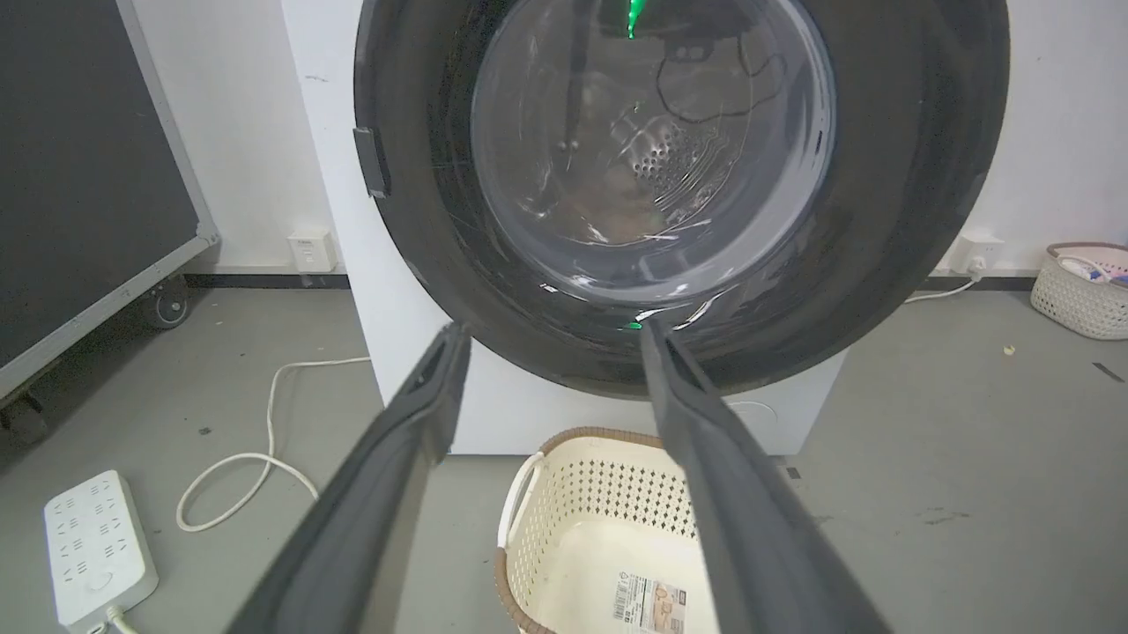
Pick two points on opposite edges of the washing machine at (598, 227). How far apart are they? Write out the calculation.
True size ≈ 56.3 cm
Edges: (336, 227), (960, 227)
Size in the image = 960 - 336 = 624 px
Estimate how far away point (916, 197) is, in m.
0.337
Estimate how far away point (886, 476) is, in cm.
65.5
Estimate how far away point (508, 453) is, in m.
0.649
